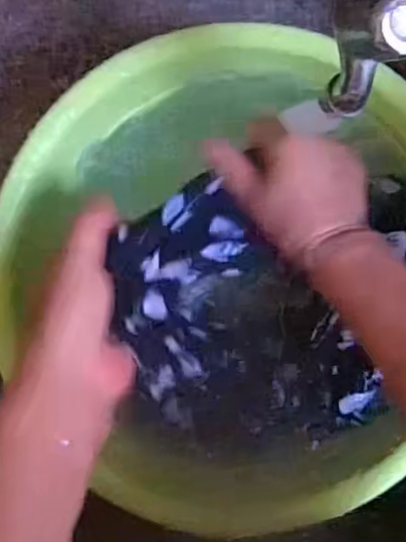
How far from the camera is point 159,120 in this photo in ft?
1.602

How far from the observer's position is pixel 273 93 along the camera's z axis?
47.8cm

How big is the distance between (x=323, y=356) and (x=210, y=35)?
0.837 ft

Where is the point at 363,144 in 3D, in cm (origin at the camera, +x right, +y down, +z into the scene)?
(11.9, -9.4, 45.8)

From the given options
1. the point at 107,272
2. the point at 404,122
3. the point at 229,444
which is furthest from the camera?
the point at 229,444

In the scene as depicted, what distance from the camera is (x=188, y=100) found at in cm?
48.2

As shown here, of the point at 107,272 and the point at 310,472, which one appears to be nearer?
the point at 107,272

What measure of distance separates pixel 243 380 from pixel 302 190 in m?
0.163

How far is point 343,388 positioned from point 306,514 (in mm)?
91

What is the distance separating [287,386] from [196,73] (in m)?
0.247

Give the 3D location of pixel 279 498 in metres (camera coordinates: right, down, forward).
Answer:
(0.056, 0.161, 0.471)

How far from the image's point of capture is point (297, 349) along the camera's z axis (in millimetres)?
497

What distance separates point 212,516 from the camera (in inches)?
18.36

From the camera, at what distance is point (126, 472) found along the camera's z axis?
0.467 metres

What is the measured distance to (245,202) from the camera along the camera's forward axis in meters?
0.452

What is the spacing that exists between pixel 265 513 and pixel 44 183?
282mm

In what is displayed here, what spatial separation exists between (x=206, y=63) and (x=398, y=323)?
239 mm

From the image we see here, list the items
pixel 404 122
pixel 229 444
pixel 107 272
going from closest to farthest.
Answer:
pixel 107 272, pixel 404 122, pixel 229 444

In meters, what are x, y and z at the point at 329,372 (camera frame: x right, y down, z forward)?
(0.097, 0.077, 0.489)

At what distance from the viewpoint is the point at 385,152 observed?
1.484 feet

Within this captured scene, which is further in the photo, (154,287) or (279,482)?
(279,482)

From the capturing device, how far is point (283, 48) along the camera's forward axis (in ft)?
1.495

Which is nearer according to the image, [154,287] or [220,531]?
[154,287]
